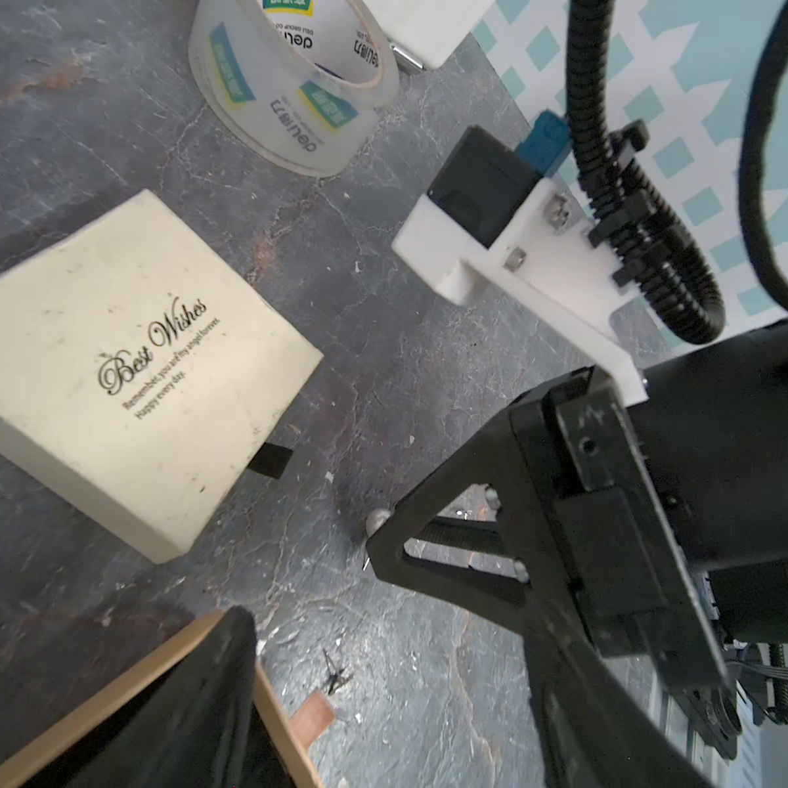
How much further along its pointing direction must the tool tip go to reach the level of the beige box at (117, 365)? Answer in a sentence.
The fingertips would draw even with the beige box at (117, 365) after a forward move of 0.049 m.
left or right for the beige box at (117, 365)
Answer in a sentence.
To center on the beige box at (117, 365), the arm must translate left.
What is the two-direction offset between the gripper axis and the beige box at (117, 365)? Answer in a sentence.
It's 0.075 m to the left and 0.037 m up in the gripper's frame.
